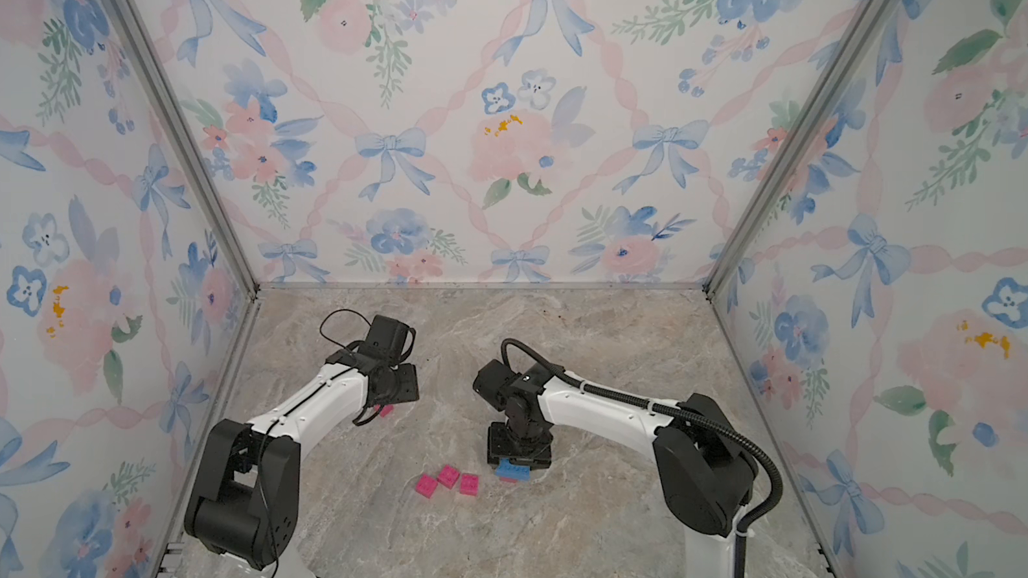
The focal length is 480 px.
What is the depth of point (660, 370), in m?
1.077
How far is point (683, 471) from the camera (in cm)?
49.4
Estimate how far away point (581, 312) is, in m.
1.184
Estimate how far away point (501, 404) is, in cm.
77.4
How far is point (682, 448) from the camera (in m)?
0.502
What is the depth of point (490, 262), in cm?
121.6
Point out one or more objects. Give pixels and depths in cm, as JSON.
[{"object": "aluminium corner post", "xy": [241, 263], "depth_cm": 118.3}]
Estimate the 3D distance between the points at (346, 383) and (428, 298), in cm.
61.3
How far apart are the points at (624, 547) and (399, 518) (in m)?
0.398
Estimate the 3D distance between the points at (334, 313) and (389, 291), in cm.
44.5
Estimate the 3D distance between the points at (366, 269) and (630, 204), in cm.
64.9
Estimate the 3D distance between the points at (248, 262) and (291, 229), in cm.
16.4
